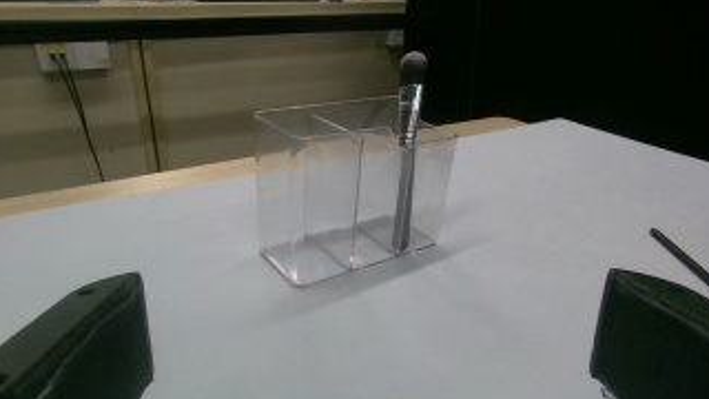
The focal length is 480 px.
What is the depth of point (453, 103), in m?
1.53
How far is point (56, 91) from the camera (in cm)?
125.6
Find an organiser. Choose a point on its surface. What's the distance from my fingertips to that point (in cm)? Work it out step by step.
Where the fingertips would meet: pixel (365, 291), depth ≈ 11.4 cm
Organiser: pixel (353, 187), depth ≈ 29.5 cm
Forward = object depth - fingertip depth = 29.5 - 11.4 = 18.1 cm
Right of the fingertips ≈ 0.8 cm
Down from the fingertips ≈ -5.2 cm
Total distance = sqrt(forward^2 + right^2 + down^2) = sqrt(18.1^2 + 0.8^2 + (-5.2)^2) = 18.8 cm
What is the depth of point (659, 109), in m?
1.02
